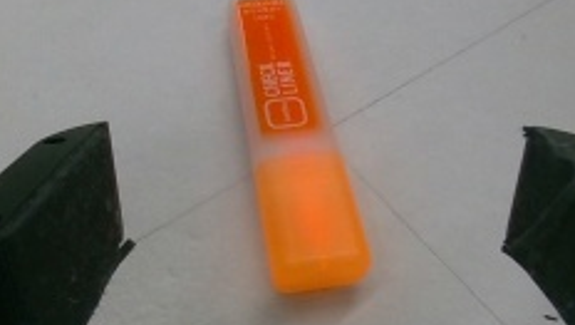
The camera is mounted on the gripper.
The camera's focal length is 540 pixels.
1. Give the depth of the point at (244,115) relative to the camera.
18.4 cm
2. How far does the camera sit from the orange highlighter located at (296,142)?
15.5 cm
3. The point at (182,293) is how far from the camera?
14.6 cm
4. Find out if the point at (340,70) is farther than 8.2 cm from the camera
Yes
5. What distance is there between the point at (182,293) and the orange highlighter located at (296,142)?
5.3 cm
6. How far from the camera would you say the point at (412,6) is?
21.9 cm
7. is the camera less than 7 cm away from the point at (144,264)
No
